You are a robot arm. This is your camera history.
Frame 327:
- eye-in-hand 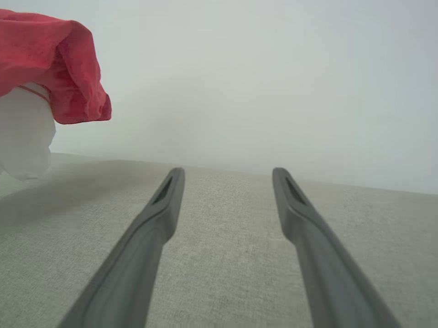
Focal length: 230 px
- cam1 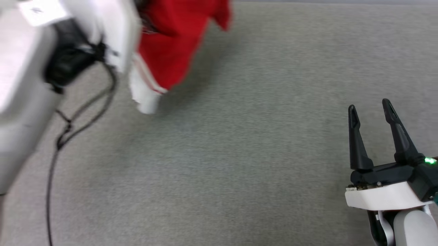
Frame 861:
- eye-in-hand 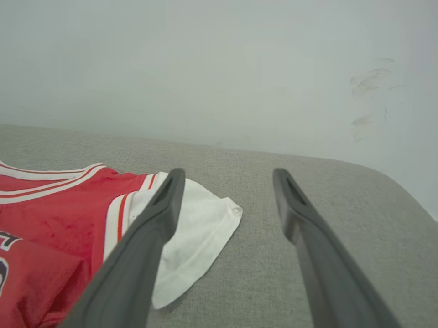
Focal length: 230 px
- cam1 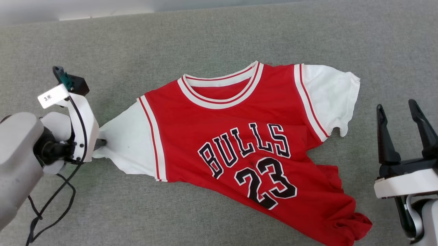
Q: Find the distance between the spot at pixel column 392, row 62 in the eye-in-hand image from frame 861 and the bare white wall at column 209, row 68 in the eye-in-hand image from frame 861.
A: 40.4 centimeters
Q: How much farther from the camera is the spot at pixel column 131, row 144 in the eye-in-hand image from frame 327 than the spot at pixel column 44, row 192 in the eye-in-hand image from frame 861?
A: 43.1 centimeters
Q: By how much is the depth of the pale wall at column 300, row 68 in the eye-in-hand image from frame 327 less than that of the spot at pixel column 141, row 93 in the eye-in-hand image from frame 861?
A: 9.3 centimeters
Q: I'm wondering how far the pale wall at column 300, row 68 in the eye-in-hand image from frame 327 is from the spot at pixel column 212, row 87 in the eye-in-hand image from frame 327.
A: 19.9 centimeters
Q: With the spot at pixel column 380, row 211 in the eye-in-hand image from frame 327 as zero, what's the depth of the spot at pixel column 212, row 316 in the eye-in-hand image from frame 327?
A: -11.2 centimeters
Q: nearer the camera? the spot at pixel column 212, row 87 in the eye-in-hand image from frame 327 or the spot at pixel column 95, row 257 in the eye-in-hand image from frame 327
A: The spot at pixel column 95, row 257 in the eye-in-hand image from frame 327
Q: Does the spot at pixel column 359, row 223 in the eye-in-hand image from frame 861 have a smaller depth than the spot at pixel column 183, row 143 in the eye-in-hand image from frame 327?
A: Yes
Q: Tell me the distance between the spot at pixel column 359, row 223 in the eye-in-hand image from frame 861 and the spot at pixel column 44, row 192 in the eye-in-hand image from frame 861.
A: 36.5 centimeters
